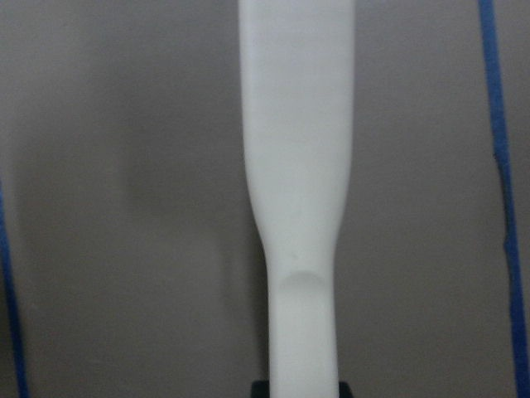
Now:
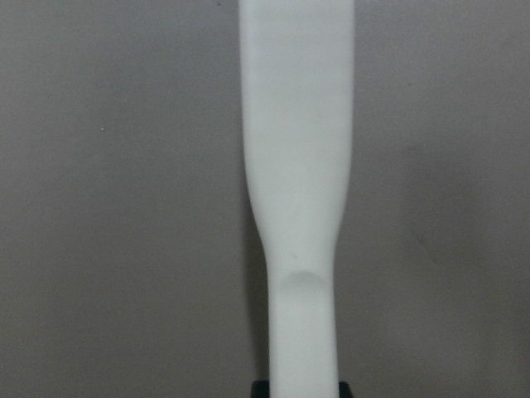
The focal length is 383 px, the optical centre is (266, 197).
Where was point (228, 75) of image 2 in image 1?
[396, 59]
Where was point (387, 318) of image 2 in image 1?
out of view
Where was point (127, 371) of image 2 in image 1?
hidden
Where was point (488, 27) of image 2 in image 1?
out of view
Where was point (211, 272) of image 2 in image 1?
[388, 238]
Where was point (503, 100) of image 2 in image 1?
out of view
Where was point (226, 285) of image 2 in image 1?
[402, 249]
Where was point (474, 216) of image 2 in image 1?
out of view
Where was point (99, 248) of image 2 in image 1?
hidden
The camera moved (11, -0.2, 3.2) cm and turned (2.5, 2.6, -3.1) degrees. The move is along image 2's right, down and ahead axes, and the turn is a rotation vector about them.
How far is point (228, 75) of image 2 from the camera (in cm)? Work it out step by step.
In image 1: (396, 59)
Lens distortion: small
Corrected for the turn = (396, 59) rotated by (-2.5, -2.6, 3.1) degrees = (382, 86)
Shift in x = 382 - 228 = 154 px
Pixels from centre = 382 - 266 = 116 px
Depth = (focal length * move right - pixels from centre * move ahead) / shift = (383 * 11 - 116 * 3.2) / 154 = (4213 - 371.2) / 154 = 3841.8 / 154 = 24.9 cm
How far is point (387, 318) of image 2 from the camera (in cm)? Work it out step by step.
In image 1: out of view, so can't triangulate
Depth ≈ 24.2 cm
